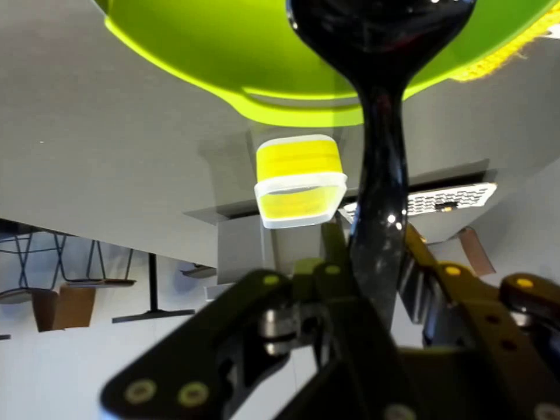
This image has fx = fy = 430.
What's the distance from my viewpoint to the glossy black spoon at x=384, y=123? Give it in mm.
Answer:
135
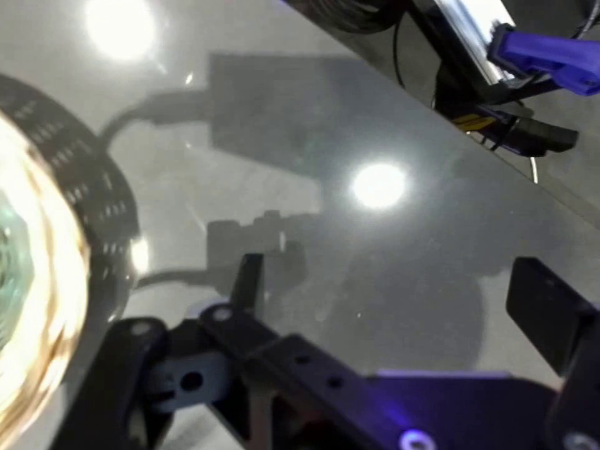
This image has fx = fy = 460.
What's the distance from my viewpoint to the basket at x=54, y=249? Give it in mm.
Answer:
163
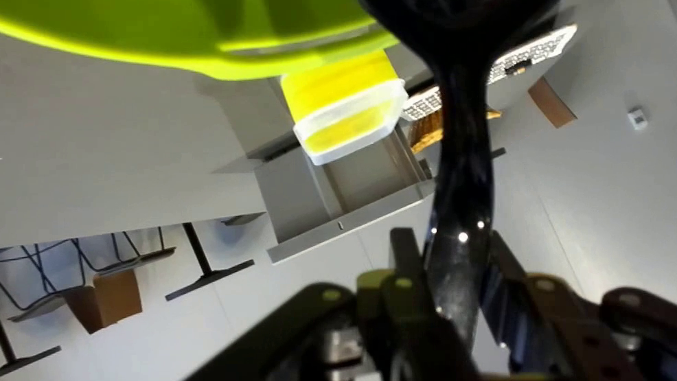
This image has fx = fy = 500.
What's the distance from my viewpoint to the black spoon at x=463, y=109? Give it in mm.
Answer:
134
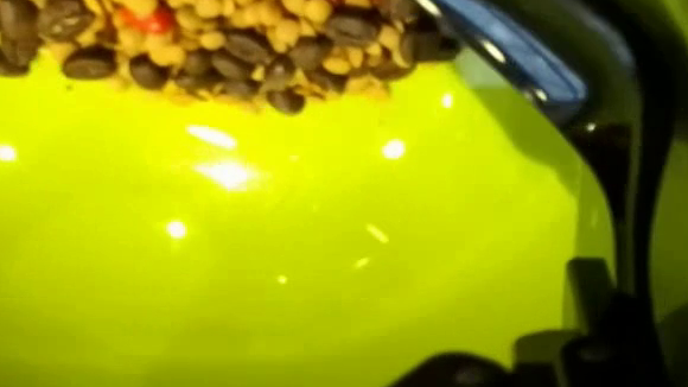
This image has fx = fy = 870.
What's the distance from my viewpoint to the surface at x=185, y=7? Give it in mm.
Answer:
195
